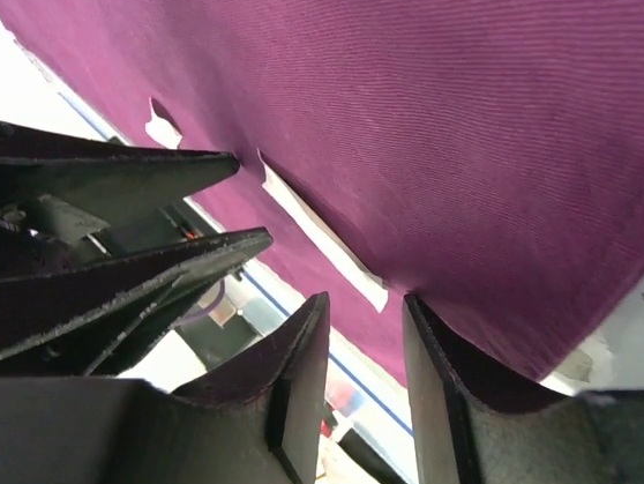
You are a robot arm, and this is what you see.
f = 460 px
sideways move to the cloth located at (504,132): Right: 2.2cm
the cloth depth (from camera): 7.0cm
